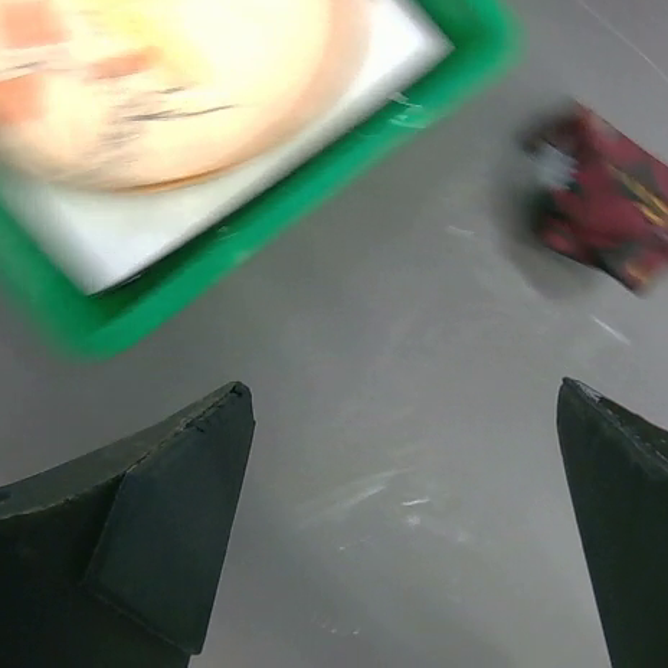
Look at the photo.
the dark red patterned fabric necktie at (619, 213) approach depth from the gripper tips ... 0.15 m
